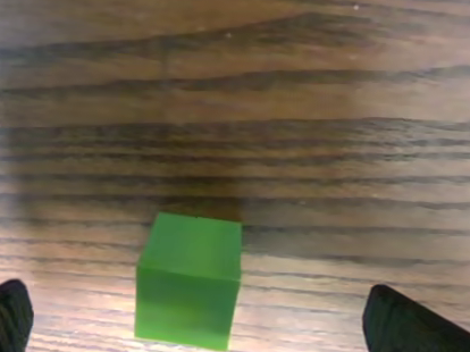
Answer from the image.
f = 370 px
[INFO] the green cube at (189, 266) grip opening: 26 mm
